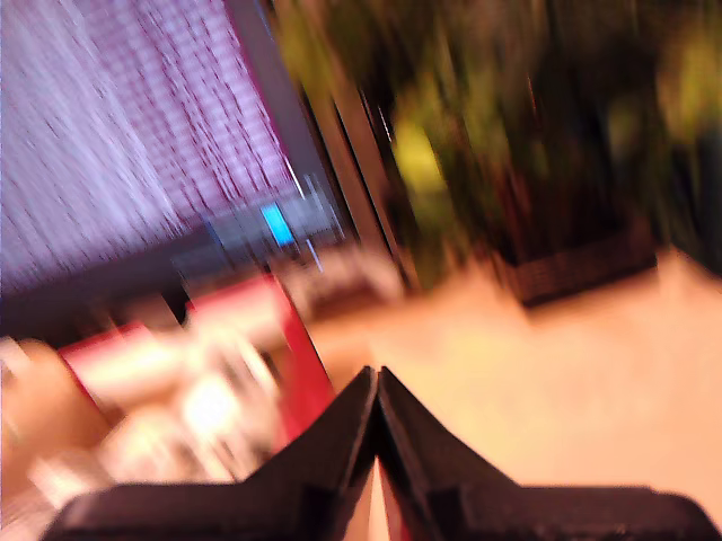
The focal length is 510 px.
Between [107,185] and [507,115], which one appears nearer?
[507,115]

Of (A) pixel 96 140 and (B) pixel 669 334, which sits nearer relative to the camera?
(B) pixel 669 334

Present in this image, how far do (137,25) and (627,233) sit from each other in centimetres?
46.3

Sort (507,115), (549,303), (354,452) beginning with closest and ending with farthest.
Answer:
1. (354,452)
2. (507,115)
3. (549,303)

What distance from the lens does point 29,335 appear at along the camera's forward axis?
0.57 m

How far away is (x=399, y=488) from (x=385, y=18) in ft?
1.52

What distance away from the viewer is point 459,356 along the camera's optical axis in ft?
1.54

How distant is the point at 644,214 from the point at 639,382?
0.18 metres

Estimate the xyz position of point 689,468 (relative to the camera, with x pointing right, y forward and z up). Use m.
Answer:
(0.187, 0.299, -0.115)

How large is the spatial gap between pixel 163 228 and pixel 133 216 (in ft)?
0.10

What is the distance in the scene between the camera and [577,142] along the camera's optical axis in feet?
1.35

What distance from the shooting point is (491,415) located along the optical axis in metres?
0.39

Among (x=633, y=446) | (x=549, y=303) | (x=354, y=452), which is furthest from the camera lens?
(x=549, y=303)

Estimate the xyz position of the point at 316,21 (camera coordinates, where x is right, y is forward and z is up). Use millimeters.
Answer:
(-43, 430, 208)

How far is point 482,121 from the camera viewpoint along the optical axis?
39.1cm

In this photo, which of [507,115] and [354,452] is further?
[507,115]

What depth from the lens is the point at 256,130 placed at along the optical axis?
44.9 cm

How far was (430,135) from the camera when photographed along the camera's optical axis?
422 millimetres

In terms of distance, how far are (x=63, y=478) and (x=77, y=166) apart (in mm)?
291

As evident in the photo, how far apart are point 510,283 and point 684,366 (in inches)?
6.05

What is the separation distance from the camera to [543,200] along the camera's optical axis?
483mm

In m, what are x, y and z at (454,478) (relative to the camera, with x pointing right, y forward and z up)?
(0.013, 0.079, -0.032)

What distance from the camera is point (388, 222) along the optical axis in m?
0.58
